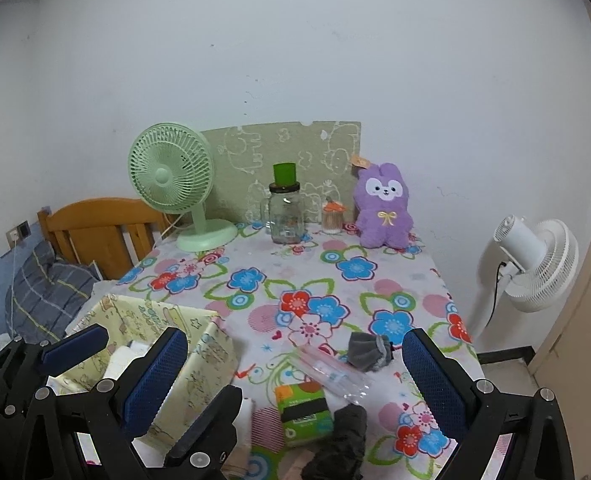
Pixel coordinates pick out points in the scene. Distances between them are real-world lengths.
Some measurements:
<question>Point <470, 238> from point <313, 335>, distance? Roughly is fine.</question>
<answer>64 cm.</answer>
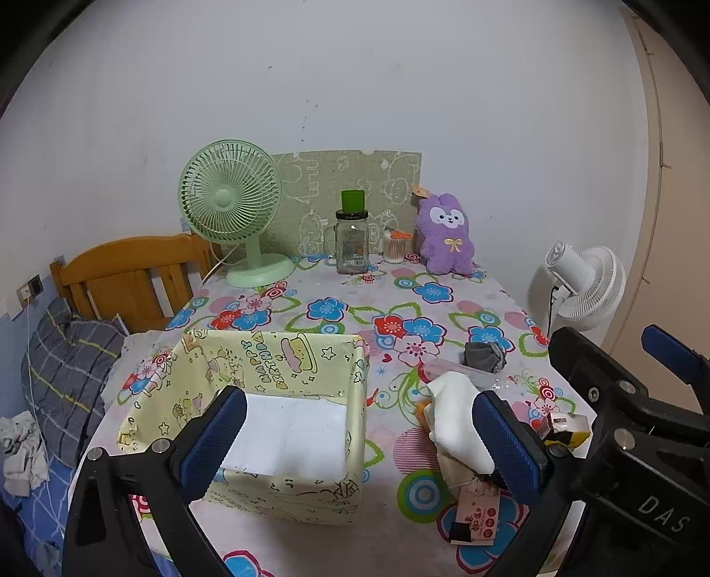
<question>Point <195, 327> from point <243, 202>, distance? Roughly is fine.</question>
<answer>25 cm.</answer>
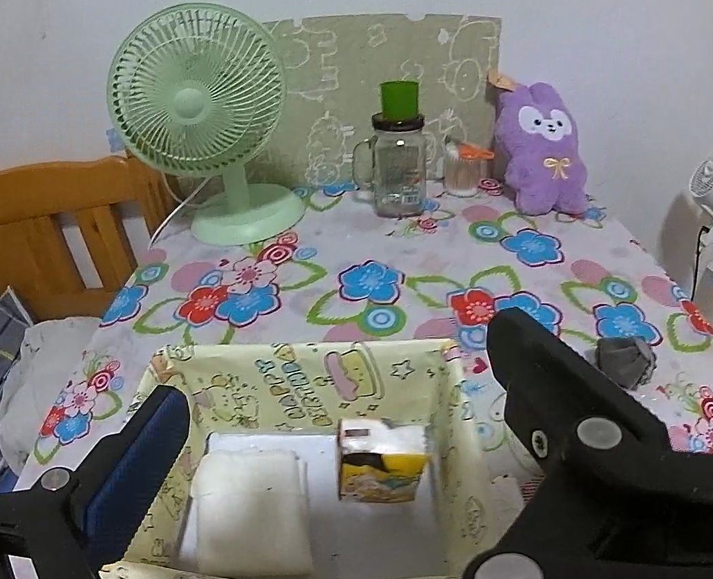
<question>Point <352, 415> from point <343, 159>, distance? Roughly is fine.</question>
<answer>51 cm.</answer>
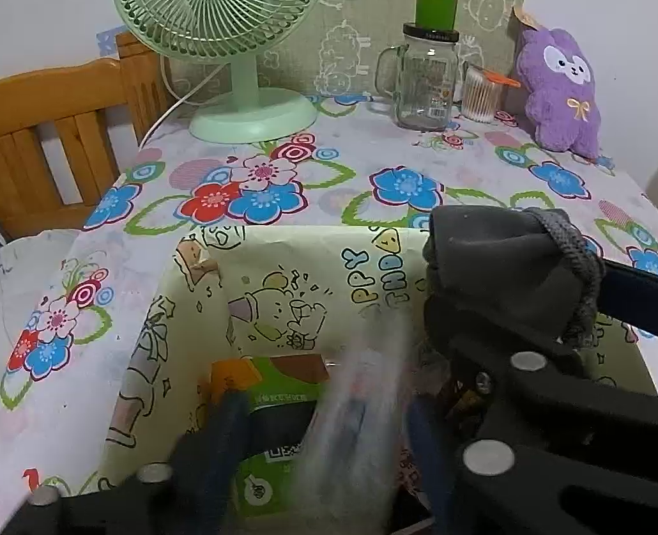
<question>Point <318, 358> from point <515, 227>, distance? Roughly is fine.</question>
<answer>11 cm.</answer>
